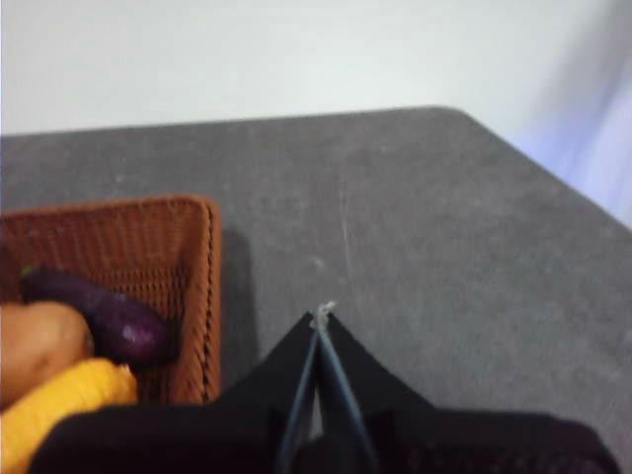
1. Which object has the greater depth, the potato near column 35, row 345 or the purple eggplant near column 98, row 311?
purple eggplant
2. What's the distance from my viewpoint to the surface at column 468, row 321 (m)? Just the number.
0.359
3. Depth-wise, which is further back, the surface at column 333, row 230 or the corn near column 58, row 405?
surface at column 333, row 230
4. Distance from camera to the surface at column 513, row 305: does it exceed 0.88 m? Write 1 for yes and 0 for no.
0
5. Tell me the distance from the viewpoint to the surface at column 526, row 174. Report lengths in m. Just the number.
0.576
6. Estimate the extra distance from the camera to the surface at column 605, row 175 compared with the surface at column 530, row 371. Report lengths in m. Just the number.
0.603
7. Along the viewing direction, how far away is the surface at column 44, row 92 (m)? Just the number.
0.642
